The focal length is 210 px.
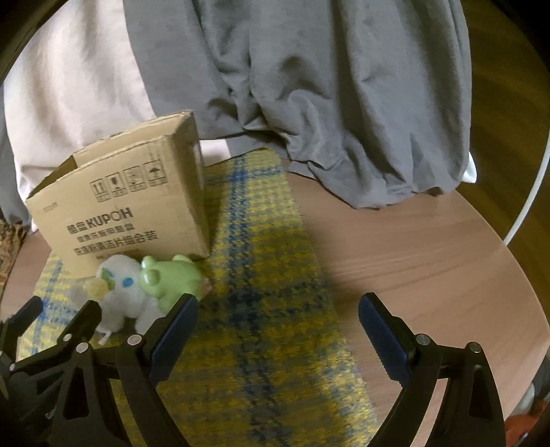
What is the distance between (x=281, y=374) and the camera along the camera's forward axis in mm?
150

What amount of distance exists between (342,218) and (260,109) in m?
0.28

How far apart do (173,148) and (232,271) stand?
0.14m

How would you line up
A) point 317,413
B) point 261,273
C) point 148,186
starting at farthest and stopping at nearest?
point 261,273
point 148,186
point 317,413

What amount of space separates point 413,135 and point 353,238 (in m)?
0.26

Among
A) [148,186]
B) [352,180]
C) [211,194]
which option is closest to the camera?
[148,186]

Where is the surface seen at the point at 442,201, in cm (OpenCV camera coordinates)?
(34.5, -7.3, 34.2)

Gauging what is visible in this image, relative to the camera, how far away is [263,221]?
29.0 cm

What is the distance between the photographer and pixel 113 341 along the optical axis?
0.521ft

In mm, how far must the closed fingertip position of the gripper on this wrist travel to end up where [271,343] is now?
73

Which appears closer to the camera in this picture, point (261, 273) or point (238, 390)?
point (238, 390)

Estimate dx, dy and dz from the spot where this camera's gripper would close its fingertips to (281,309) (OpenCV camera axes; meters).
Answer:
(0.002, 0.035, 0.067)

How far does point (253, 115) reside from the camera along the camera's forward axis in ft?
1.27

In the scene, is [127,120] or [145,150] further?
[127,120]

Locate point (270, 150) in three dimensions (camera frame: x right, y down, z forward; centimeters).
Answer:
(-1.6, -20.0, 46.6)

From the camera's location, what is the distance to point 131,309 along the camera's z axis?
0.15m

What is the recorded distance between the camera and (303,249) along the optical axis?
25.2cm

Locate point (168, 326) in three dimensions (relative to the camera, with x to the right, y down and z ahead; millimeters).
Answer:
(-46, 38, 76)

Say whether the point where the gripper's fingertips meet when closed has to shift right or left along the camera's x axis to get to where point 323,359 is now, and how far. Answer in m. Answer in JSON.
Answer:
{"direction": "right", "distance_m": 0.039}

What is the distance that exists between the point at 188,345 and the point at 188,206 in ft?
0.43

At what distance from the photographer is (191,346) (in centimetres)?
16.8

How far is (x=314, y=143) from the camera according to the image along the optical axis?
350mm

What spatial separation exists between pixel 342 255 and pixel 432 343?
7.65 inches

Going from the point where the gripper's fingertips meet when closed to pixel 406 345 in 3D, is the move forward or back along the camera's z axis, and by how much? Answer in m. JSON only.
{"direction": "back", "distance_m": 0.067}

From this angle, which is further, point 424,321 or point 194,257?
point 194,257

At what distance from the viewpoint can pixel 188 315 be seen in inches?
3.73

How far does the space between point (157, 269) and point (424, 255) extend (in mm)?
320
